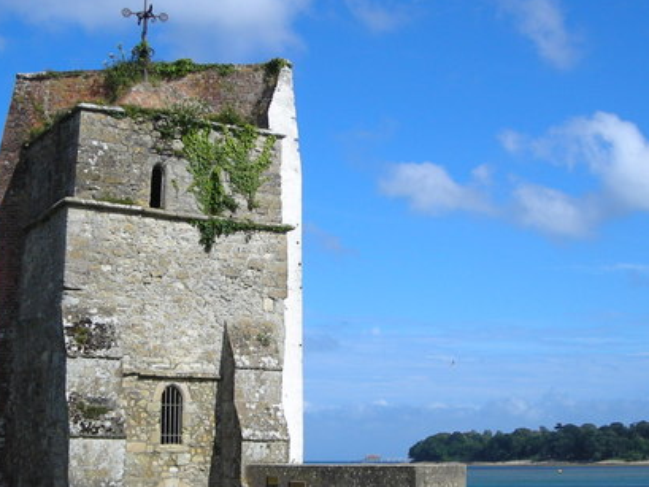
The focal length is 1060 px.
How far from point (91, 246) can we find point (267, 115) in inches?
234

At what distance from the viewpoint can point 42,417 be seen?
22557 mm

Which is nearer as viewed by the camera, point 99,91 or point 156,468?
point 156,468

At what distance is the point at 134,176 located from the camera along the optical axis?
75.6 ft

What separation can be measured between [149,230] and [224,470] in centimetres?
536

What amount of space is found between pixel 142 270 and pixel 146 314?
96cm

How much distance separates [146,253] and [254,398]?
3888 mm

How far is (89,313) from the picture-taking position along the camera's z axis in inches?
858

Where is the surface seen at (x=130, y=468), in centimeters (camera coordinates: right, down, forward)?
(-397, 462, 2168)

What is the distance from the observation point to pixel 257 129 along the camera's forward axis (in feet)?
81.4

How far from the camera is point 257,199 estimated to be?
24.4 m

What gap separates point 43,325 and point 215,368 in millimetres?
3850

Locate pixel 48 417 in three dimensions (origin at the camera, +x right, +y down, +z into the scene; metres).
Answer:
(-5.76, 3.64, 22.06)

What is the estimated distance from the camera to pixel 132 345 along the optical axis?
22.2m

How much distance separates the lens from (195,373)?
2281cm

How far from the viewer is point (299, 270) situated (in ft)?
82.7

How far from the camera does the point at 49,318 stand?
890 inches

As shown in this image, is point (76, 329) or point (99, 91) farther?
point (99, 91)

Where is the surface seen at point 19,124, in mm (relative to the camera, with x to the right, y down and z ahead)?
(-7642, -2984, 26639)

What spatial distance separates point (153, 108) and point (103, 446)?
764 cm
